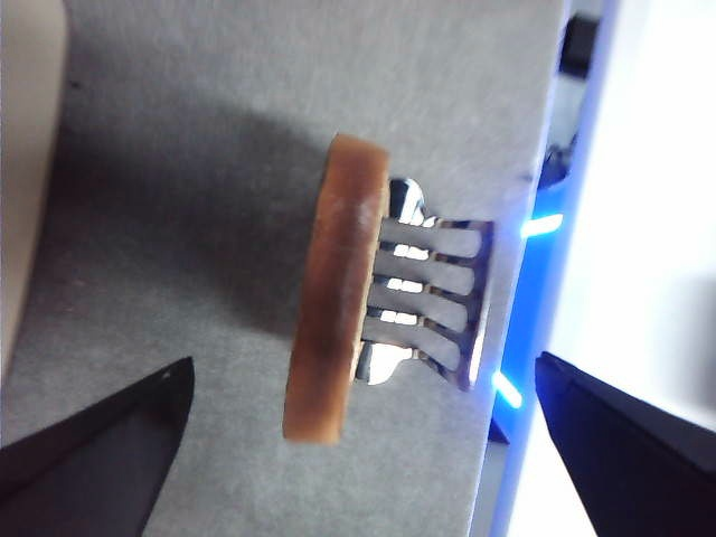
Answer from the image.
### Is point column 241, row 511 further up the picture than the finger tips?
No

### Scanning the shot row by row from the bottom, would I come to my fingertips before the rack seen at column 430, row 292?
Yes

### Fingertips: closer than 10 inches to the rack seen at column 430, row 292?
Yes

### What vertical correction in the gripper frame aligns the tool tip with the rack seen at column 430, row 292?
Down by 1.7 inches

